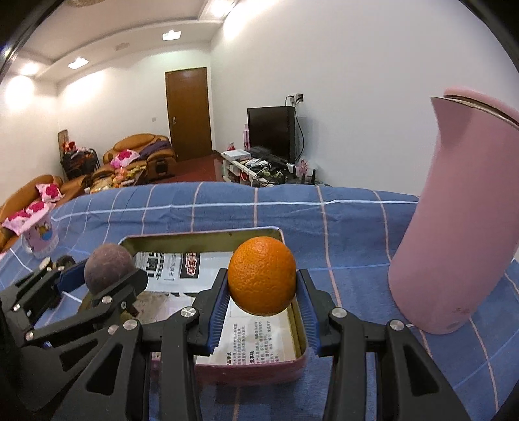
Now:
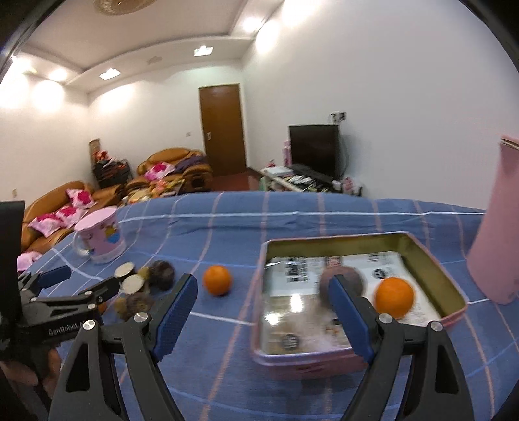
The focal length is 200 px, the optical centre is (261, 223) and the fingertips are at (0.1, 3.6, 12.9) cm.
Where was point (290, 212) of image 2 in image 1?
[166, 205]
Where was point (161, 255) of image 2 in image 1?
[75, 249]
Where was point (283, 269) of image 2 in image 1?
[145, 263]
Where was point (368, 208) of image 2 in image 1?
[250, 197]
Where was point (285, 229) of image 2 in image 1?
[159, 223]
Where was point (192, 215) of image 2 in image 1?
[99, 211]
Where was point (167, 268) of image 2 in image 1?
[68, 261]
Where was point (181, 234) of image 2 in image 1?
[92, 229]
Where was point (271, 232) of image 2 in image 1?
[148, 226]
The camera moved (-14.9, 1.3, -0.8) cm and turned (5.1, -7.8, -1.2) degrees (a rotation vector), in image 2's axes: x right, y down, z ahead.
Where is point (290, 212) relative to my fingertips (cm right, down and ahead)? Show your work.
In image 1: (166, 205)
Lens distortion: too large to triangulate
Depth: about 30.4 cm
Right of the camera = (x - centre x) * depth / focal length = (290 - 261) * 30.4 / 200 = 4.4 cm
Down from the camera = (y - centre y) * depth / focal length = (212 - 223) * 30.4 / 200 = -1.7 cm
Offset = (right, down, depth) - fingertips = (4.4, -1.7, 30.4) - (0.1, 3.6, 12.9) = (4.3, -5.3, 17.5) cm
Between the fingers? no
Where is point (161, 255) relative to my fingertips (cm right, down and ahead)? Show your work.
In image 1: (75, 249)
Lens distortion: too large to triangulate
Depth: about 30.0 cm
Right of the camera: about -16.7 cm
Down from the camera: about 5.3 cm
Offset = (right, down, depth) - fingertips = (-16.7, 5.3, 30.0) - (0.1, 3.6, 12.9) = (-16.8, 1.7, 17.1) cm
Between the fingers? no
